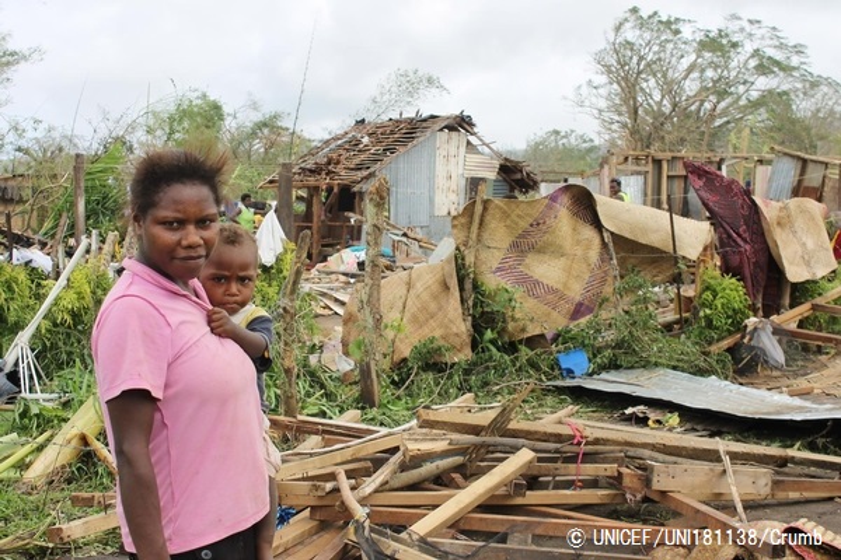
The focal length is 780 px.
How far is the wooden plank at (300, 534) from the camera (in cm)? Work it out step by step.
Edge pixels: (274, 554), (325, 523)
Actual size: about 27.1 cm
Size in the image = sqrt((325 - 274)^2 + (554 - 523)^2) = 60 px
Distance from the camera = focal length * actual size / size in the image = 780 * 27.1 / 60 = 352.3 cm
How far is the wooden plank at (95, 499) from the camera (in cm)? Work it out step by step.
Edge pixels: (70, 500), (116, 499)
Actual size: about 22.0 cm
Size in the image = sqrt((116 - 70)^2 + (500 - 499)^2) = 46 px
Distance from the camera = focal length * actual size / size in the image = 780 * 22.0 / 46 = 373.0 cm
